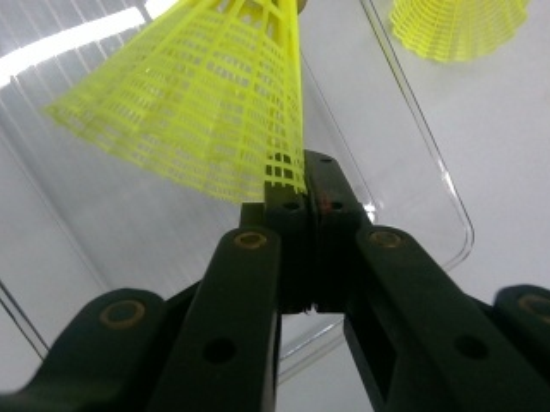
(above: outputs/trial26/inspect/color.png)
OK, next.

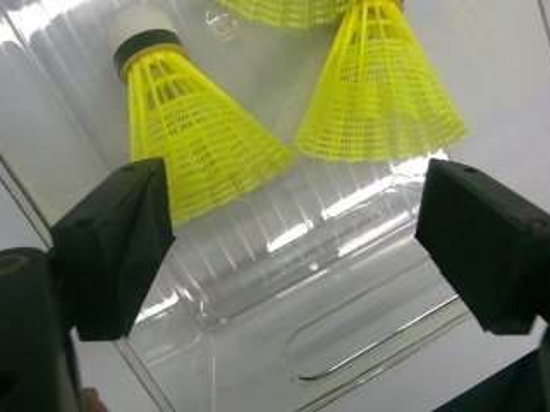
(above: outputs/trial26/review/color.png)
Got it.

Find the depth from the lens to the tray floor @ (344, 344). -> The z-distance from the camera to the tray floor @ (344, 344) is 8.0 inches.
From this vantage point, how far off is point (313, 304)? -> In this image, the depth of point (313, 304) is roughly 7.7 inches.
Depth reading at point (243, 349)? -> Along the camera's viewing axis, point (243, 349) is 7.6 inches out.
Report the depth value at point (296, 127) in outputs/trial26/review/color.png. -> The distance from the camera to point (296, 127) in outputs/trial26/review/color.png is 7.0 inches.
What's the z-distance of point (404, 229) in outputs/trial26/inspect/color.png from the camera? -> The depth of point (404, 229) in outputs/trial26/inspect/color.png is 9.1 inches.
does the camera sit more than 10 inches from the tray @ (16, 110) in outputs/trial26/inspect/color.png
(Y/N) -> N
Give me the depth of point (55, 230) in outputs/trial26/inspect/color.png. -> From the lens, point (55, 230) in outputs/trial26/inspect/color.png is about 7.3 inches away.
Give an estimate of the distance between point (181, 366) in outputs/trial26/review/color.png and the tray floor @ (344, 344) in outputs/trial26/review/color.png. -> Point (181, 366) in outputs/trial26/review/color.png and the tray floor @ (344, 344) in outputs/trial26/review/color.png sit about 3.4 inches from each other.
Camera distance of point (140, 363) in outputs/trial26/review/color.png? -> The range from the camera to point (140, 363) in outputs/trial26/review/color.png is 7.2 inches.
